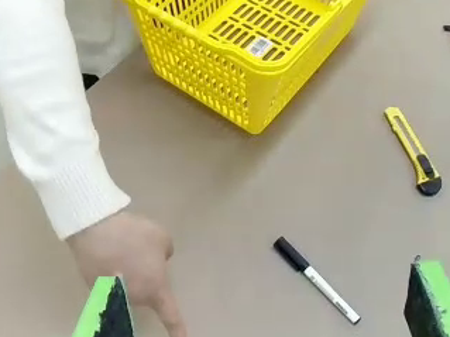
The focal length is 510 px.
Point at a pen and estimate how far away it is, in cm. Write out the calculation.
Location: (291, 255)
Edge pixels: (276, 240), (357, 321)
Span in pixels = sqrt((357 - 276)^2 + (321 - 240)^2) = 115 px
Actual span ≈ 13.6 cm
Distance = focal length * actual span / span in pixels = 510 * 13.6 / 115 = 60.3 cm
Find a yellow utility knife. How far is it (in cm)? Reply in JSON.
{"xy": [426, 174], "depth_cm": 66.2}
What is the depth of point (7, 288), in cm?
55.1
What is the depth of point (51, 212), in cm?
43.2
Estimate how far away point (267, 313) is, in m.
0.56
